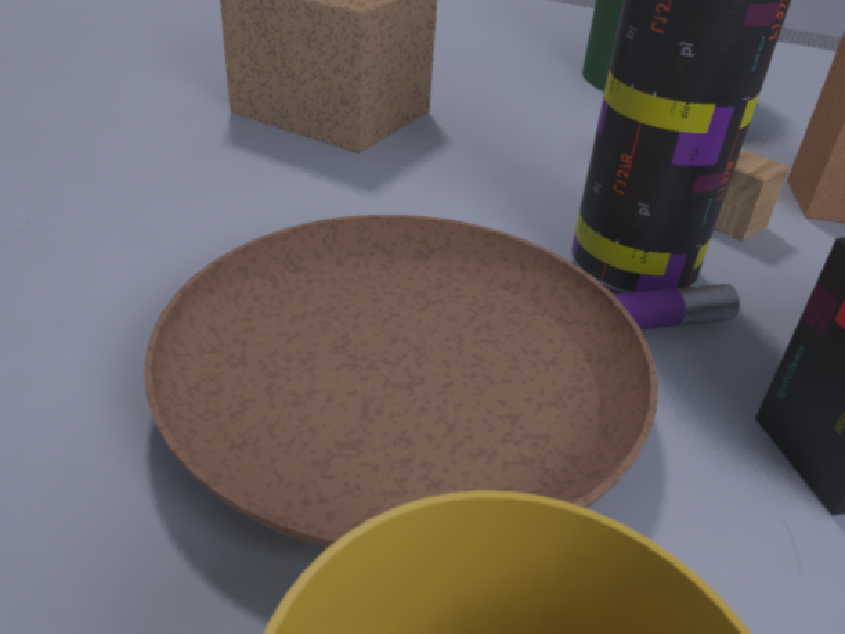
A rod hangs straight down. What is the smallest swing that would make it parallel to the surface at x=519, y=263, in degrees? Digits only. 37
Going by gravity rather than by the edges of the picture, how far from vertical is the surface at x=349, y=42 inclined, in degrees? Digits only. 0
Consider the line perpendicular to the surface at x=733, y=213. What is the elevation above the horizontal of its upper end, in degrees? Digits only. 0
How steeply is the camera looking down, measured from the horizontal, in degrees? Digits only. 37
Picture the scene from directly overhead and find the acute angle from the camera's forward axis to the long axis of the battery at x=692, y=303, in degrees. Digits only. 74
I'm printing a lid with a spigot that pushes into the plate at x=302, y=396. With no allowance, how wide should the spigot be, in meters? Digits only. 0.16
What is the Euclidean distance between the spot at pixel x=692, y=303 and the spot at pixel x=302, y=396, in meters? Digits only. 0.15
